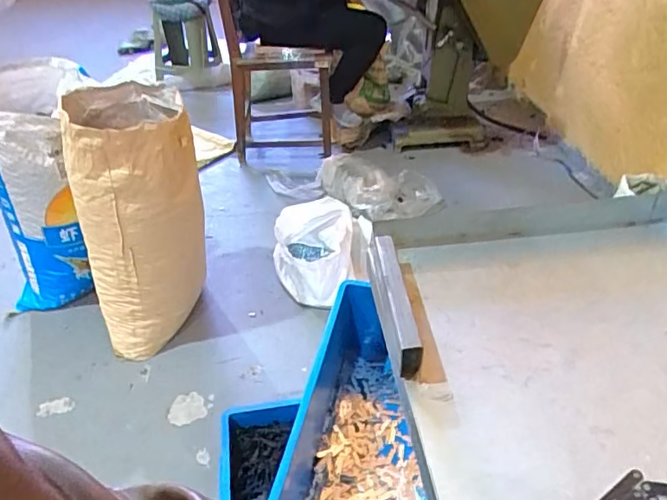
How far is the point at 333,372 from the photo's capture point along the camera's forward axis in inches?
50.23

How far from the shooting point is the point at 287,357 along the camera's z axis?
5.238 ft

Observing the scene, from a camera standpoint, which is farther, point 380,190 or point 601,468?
point 380,190

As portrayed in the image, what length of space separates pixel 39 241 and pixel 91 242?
27.4 cm

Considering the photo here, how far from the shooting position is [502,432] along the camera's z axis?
444mm

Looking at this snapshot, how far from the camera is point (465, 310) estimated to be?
0.564 m

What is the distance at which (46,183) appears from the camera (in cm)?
147.0

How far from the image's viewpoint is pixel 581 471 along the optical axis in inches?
16.40

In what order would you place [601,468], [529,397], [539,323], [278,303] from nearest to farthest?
[601,468]
[529,397]
[539,323]
[278,303]

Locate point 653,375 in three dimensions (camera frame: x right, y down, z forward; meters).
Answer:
(0.288, 0.113, 0.496)

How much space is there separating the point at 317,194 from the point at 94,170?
4.023 feet

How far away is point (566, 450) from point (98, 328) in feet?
5.258

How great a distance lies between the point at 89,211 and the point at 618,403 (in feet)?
4.178

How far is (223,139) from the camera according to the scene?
2.679m

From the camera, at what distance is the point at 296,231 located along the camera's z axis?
1963 millimetres

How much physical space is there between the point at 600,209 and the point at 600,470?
37.3 cm

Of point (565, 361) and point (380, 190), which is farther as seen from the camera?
point (380, 190)

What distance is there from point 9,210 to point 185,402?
76.3 centimetres

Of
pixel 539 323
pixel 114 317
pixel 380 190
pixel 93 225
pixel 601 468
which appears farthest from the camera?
pixel 380 190

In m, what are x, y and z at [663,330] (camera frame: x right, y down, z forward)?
(0.326, 0.079, 0.544)

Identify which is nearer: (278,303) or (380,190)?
(278,303)

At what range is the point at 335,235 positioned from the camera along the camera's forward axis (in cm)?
191.9

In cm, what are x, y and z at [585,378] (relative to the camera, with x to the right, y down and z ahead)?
(22.7, 11.6, 49.4)
